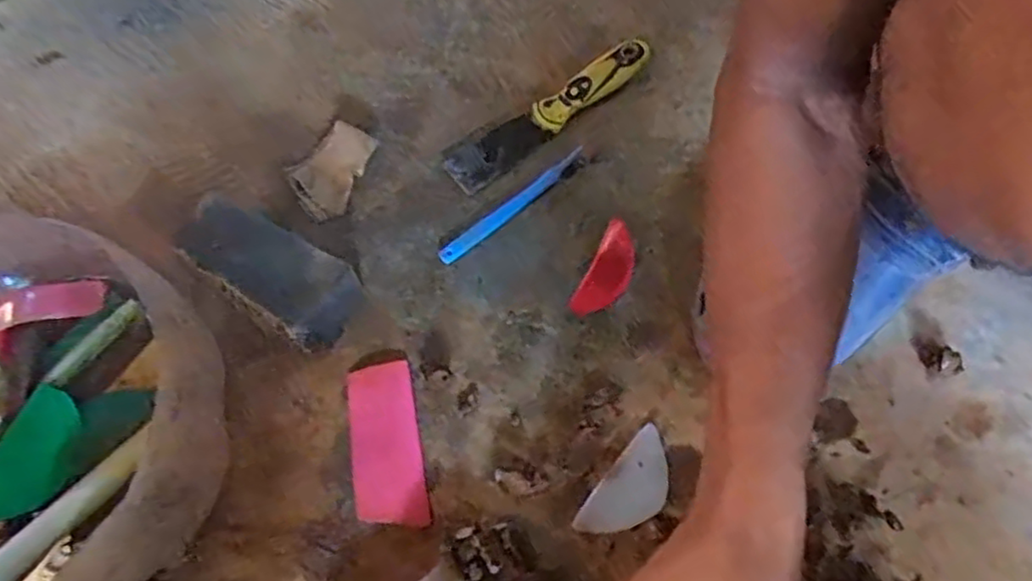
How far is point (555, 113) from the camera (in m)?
0.535
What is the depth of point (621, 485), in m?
0.439
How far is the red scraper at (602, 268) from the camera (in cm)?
49.9
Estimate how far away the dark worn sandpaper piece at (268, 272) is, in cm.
47.5
